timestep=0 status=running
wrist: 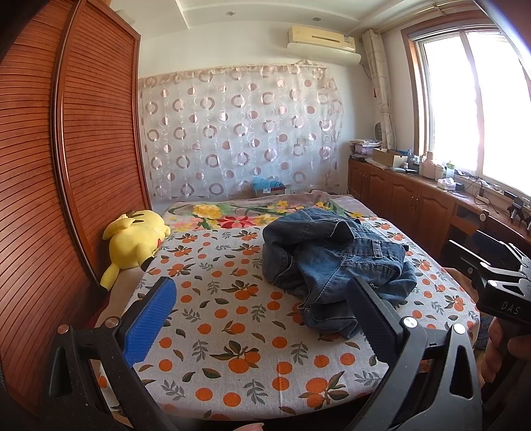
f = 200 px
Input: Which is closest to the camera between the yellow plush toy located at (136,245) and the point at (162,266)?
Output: the point at (162,266)
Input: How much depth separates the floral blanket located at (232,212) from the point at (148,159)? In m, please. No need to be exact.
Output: 0.6m
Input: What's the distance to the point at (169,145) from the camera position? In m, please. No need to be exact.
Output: 1.9m
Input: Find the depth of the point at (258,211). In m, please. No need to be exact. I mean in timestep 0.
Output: 1.3m
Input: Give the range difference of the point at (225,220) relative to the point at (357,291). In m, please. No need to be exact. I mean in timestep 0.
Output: 1.1m
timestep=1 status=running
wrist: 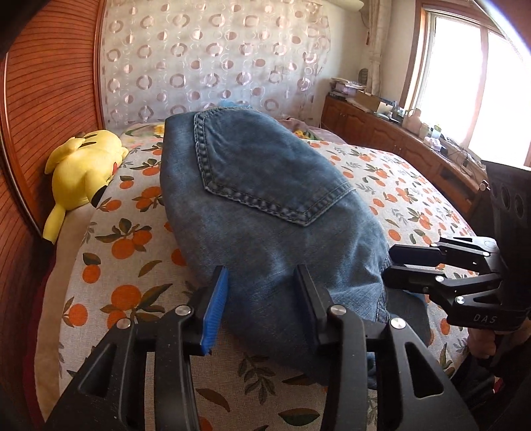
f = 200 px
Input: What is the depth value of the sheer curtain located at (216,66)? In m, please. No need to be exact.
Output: 1.4m
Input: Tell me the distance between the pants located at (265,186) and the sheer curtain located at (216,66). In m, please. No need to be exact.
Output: 1.9m
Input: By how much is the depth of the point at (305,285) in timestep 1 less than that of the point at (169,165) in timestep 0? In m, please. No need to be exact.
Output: 1.9m
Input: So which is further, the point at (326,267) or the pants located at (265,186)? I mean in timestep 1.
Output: the pants located at (265,186)
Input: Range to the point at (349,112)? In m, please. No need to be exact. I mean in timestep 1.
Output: 1.6m
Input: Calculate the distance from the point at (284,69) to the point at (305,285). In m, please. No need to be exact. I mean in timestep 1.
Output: 2.1m
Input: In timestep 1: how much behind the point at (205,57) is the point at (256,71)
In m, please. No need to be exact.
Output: 0.2m
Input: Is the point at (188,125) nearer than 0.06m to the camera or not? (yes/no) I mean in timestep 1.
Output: no
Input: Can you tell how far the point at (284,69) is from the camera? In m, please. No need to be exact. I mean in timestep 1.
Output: 1.6m
